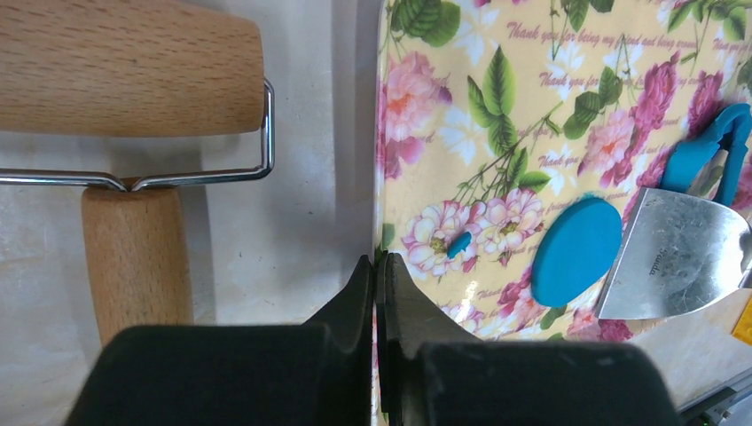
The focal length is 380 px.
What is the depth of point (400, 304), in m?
0.093
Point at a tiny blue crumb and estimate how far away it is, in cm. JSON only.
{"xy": [458, 245], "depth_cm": 16.4}
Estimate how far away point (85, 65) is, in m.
0.072
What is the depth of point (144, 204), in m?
0.093
